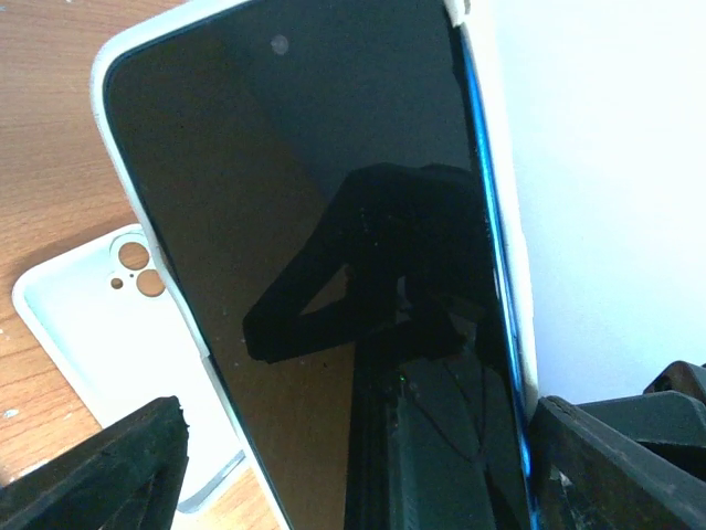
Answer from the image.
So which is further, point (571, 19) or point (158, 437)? point (571, 19)
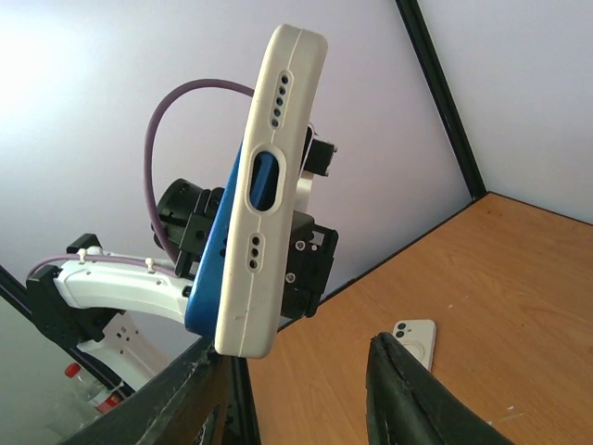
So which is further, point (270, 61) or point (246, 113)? point (246, 113)
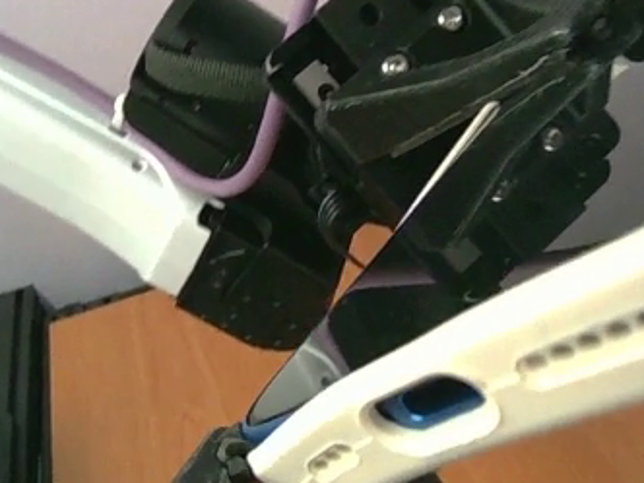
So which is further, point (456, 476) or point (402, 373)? point (456, 476)
